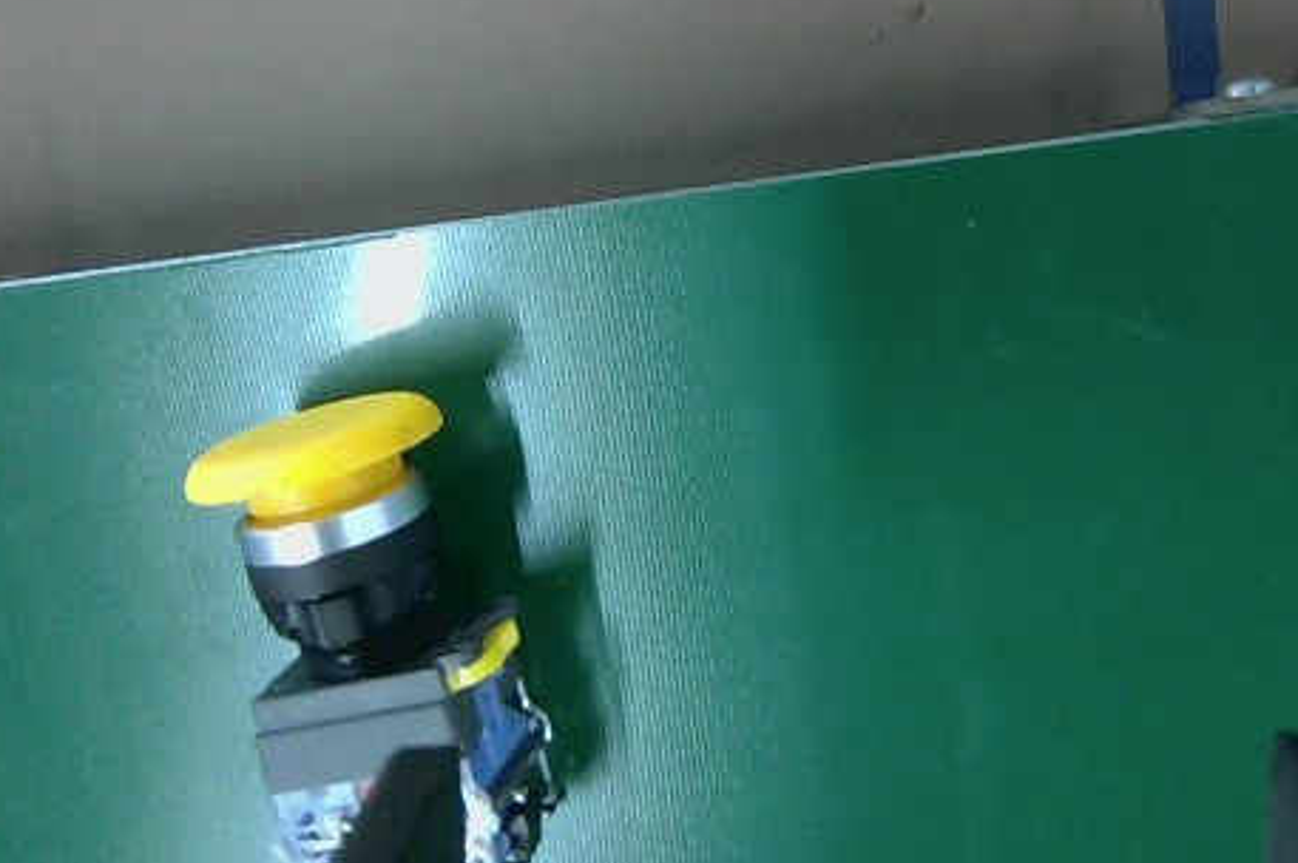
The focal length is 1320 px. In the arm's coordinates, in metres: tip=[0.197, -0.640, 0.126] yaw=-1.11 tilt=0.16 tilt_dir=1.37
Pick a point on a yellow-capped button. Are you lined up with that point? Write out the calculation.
Yellow-capped button: at (330, 458)
Going straight down, the gripper lands at: (878, 639)
Gap right in the image ≈ -0.084 m
Gap up in the image ≈ 0.034 m
Image right, in the arm's axes = (cos(yaw), sin(yaw)) = (cos(-1.11), sin(-1.11)) = (0.445, -0.896)
Image up, in the arm's axes = (-sin(yaw), cos(yaw)) = (0.896, 0.445)
Move = gap right × image right + gap up × image up = -0.084 × (0.445, -0.896) + 0.034 × (0.896, 0.445) = (-0.007, 0.090) m
New position = tip + move = (0.197, -0.640) + (-0.007, 0.090) = (0.190, -0.550) m
Length of the move = √((-0.007)² + 0.090²) = 0.090 m
Lined up (within 0.02 m)? 0.090 ≥ 0.02, so no
